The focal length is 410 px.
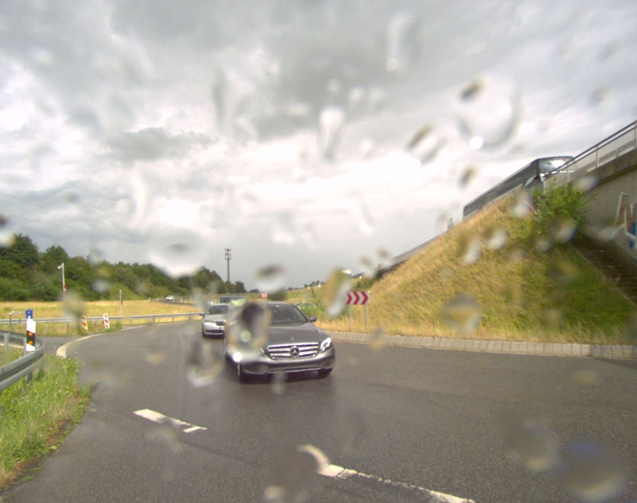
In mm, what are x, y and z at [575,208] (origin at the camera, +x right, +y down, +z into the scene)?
(9587, -1463, 16779)

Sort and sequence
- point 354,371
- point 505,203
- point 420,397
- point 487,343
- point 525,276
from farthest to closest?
point 505,203 > point 525,276 > point 487,343 > point 354,371 > point 420,397

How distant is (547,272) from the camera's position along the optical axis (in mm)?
16092

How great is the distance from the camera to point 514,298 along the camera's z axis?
15444mm

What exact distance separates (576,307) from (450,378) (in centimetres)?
854

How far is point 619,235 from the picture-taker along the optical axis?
17.2 meters

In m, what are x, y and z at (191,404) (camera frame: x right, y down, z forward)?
(-2.06, 2.48, 6.18)

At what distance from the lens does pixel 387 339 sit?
12605 millimetres

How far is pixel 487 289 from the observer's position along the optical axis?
651 inches

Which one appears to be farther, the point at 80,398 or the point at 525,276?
the point at 525,276

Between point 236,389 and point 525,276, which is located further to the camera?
point 525,276

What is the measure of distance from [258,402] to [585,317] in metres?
11.4

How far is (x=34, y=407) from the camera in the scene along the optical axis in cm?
562

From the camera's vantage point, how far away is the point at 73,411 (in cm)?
587

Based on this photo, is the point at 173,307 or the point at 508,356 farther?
the point at 173,307

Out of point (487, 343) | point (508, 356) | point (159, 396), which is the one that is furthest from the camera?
point (487, 343)

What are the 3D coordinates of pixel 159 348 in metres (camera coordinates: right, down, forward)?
(-5.55, 3.36, 13.43)

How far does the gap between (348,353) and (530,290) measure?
795cm

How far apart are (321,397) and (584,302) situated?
1140 centimetres

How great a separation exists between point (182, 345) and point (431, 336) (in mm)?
8640

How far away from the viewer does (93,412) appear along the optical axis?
5789 mm

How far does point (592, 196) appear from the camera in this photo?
758 inches

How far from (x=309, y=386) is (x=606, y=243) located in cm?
1536
